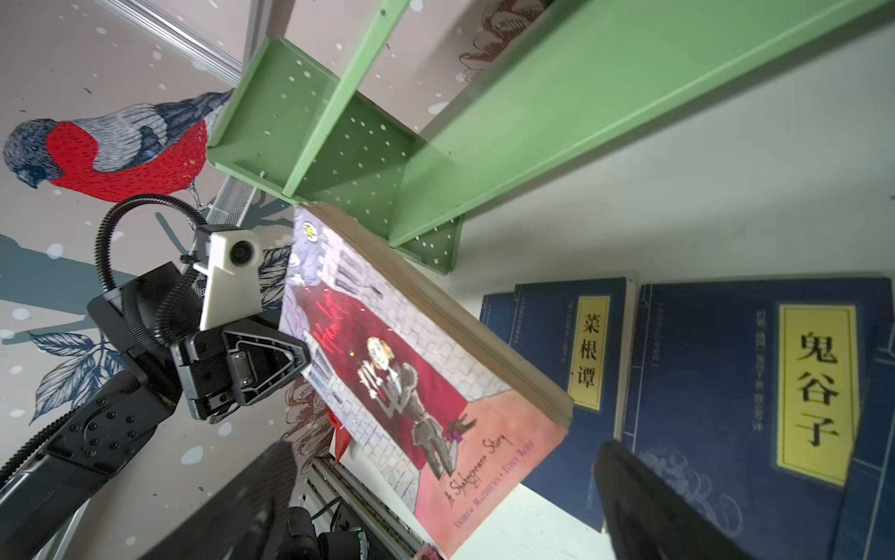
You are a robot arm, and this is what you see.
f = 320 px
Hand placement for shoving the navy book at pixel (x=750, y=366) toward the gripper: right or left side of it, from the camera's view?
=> Right.
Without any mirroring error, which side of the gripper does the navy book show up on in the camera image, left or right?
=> Right.
